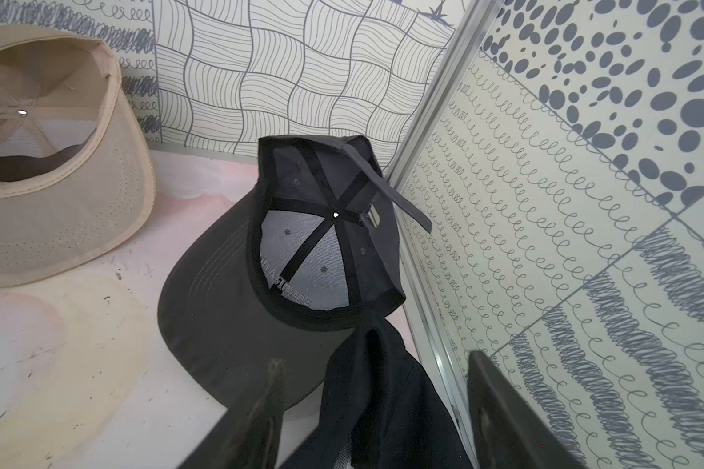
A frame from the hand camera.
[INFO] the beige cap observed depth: 277 mm.
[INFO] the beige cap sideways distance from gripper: 300 mm to the left.
